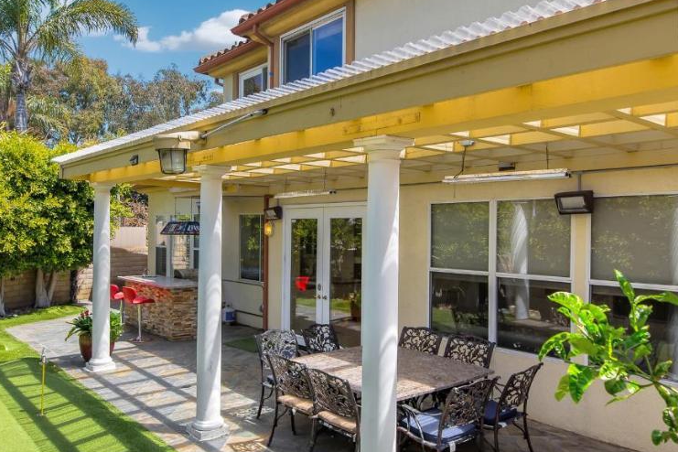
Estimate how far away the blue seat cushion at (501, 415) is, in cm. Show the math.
Endpoints: (487, 403), (525, 414)
Actual size ≈ 41.9 cm
Size in the image = √((525 − 487)² + (414 − 403)²) = 40 px
Focal length ≈ 550 px
Depth = focal length × actual size ÷ size in the image = 550 × 41.9 ÷ 40 = 576.1 cm
